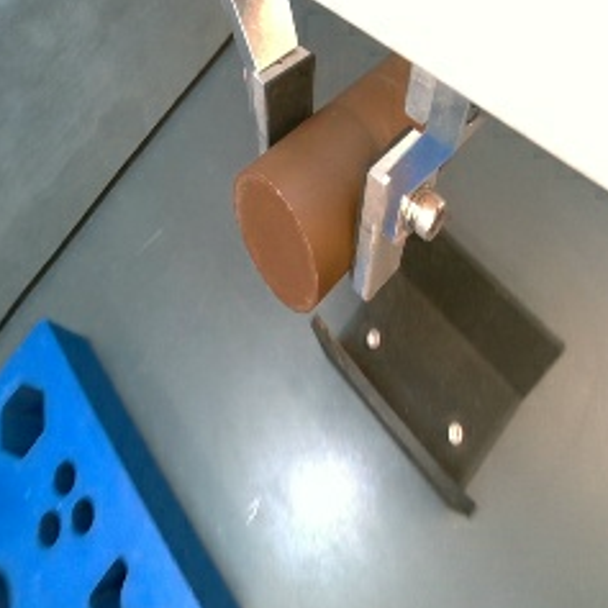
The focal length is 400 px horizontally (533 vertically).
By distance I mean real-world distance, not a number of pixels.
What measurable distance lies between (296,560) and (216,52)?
365 millimetres

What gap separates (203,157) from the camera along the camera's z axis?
0.389 m

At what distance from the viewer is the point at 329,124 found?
136 millimetres

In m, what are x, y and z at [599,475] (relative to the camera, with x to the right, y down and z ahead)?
(0.195, 0.085, 0.264)

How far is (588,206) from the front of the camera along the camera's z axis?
30.7 centimetres

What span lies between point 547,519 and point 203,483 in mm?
245

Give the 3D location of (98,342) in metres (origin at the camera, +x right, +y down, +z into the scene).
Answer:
(-0.187, 0.026, 0.363)

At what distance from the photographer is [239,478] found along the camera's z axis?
31.0cm

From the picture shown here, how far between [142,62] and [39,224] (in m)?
0.152

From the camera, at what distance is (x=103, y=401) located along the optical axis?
316mm

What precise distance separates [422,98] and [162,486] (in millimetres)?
286

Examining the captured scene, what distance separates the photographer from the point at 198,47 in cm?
40.1

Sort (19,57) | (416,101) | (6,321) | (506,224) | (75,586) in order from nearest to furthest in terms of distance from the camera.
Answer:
1. (416,101)
2. (75,586)
3. (506,224)
4. (19,57)
5. (6,321)

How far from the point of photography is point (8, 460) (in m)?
0.296

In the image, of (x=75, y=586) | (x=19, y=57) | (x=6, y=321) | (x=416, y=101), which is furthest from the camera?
(x=6, y=321)

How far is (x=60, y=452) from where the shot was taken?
28.9cm

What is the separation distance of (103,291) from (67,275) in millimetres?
45

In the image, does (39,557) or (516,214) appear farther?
(516,214)

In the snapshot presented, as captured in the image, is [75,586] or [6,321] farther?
[6,321]

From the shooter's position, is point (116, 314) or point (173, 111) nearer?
point (116, 314)

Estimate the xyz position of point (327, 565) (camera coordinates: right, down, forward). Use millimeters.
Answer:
(16, 139, 284)

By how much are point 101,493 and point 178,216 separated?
0.192 m

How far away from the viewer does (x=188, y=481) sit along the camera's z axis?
0.317 meters
